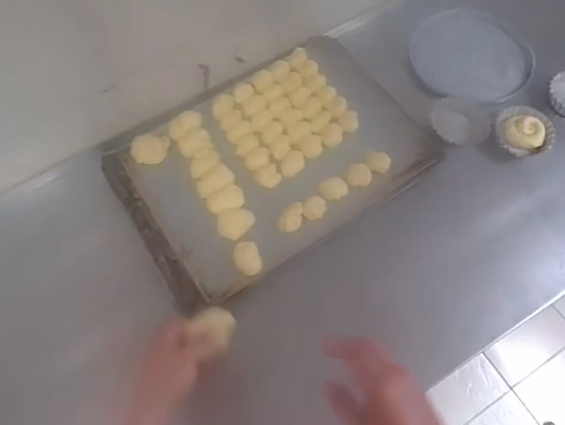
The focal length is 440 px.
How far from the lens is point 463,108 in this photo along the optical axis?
80.5cm

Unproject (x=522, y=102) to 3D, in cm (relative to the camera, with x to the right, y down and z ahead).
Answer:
(43.1, -19.7, 79.5)

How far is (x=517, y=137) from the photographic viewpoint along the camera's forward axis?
0.760 meters

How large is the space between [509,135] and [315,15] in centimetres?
41.9

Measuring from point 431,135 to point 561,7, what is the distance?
1.709 ft

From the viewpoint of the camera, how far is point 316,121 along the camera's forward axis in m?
0.768

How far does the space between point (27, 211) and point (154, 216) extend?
276 millimetres

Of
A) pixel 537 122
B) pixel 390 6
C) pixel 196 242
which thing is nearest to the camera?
pixel 196 242

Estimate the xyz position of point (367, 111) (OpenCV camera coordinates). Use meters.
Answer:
(0.149, -0.177, 0.779)

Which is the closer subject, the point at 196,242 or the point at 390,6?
the point at 196,242

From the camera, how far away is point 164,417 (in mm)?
466

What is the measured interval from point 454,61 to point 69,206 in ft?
2.618

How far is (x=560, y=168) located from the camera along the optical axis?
728 millimetres

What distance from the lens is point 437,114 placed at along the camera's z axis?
787 mm

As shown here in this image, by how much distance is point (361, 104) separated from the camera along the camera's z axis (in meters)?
0.783

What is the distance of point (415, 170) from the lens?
0.744m

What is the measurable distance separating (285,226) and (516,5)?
769 mm

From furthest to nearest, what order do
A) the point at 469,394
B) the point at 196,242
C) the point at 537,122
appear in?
the point at 469,394
the point at 537,122
the point at 196,242

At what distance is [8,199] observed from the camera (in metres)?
0.774

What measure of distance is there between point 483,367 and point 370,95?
3.329ft

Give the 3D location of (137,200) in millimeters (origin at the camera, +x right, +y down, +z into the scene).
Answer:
(-241, -19, 733)

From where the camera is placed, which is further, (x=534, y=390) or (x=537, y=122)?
(x=534, y=390)

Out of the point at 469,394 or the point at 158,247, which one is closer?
the point at 158,247
